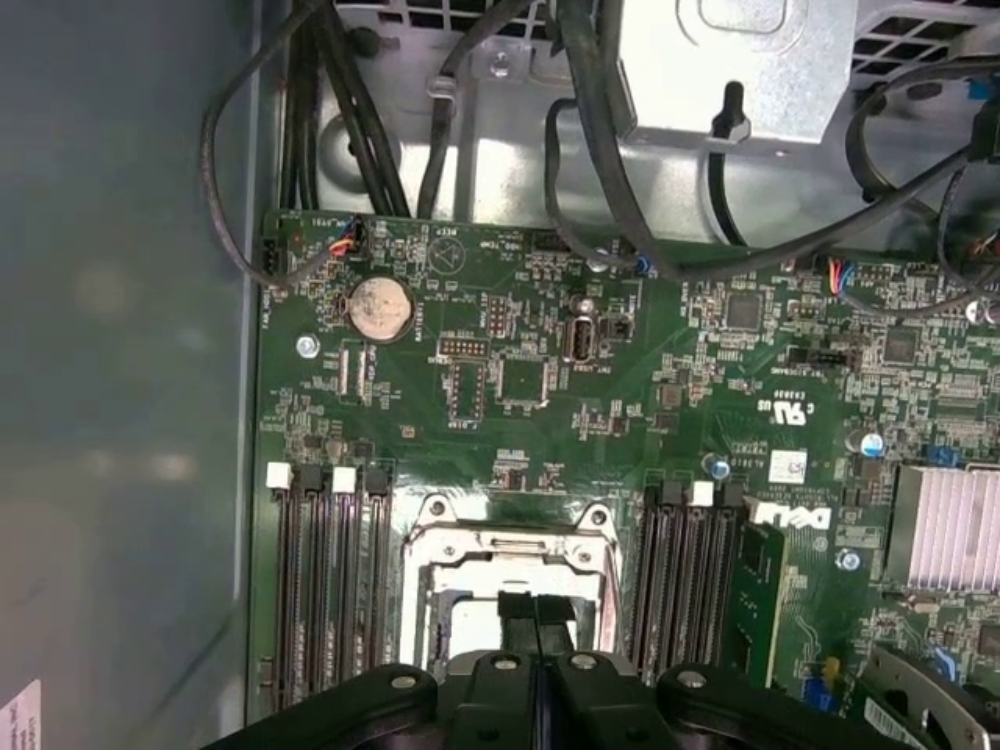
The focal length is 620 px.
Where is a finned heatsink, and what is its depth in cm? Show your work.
Pixel: (947, 522)
Endpoints: (942, 469), (942, 589)
Span in the image = 589 - 469 = 120 px
Actual span ≈ 4.4 cm
Depth = focal length × actual span / span in the image = 620 × 4.4 / 120 = 22.7 cm
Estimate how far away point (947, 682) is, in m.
0.182
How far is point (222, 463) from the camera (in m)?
0.191
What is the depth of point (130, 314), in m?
0.132
